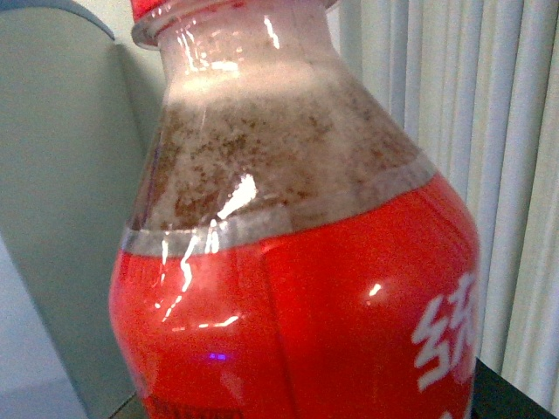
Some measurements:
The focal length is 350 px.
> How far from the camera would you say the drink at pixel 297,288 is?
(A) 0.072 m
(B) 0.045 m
(A)
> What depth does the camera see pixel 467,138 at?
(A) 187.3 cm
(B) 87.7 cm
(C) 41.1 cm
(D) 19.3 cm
(C)
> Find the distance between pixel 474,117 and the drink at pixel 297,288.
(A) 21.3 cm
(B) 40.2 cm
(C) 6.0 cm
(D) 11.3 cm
(B)
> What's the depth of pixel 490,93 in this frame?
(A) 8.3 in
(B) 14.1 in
(B)
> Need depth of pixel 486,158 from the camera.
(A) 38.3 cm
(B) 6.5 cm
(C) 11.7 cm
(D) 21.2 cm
(A)
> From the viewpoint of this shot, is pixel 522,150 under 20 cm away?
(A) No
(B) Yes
(A)
